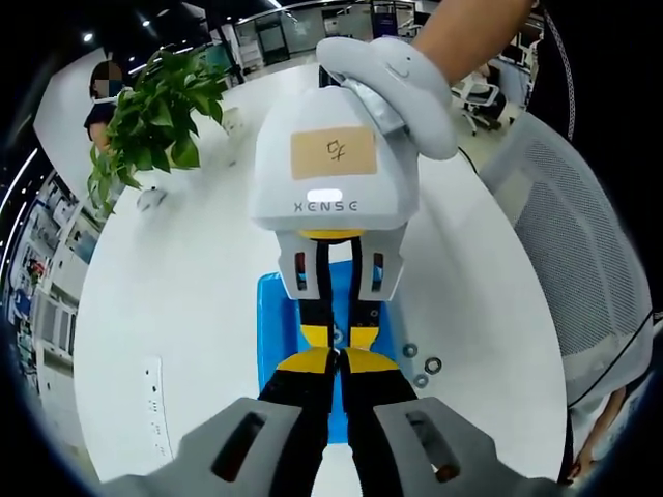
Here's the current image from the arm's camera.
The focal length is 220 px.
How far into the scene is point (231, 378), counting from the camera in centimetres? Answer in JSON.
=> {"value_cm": 21.0}
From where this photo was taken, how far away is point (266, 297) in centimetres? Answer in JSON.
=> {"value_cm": 21.3}
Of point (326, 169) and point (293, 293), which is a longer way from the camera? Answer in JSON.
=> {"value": "point (293, 293)"}
